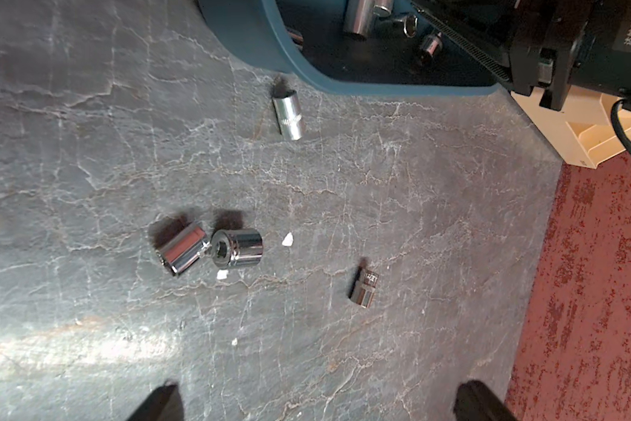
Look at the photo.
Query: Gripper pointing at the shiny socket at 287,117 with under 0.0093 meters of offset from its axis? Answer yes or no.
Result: No
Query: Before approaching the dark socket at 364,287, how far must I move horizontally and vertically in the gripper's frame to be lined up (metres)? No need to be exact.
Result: The gripper should go 0.03 meters right and 0.12 meters down.
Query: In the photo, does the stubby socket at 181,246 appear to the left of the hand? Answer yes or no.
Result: Yes
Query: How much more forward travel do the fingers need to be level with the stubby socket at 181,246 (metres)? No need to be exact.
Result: Approximately 0.09 meters.
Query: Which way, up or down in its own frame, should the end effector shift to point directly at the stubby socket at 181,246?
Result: Shift down.
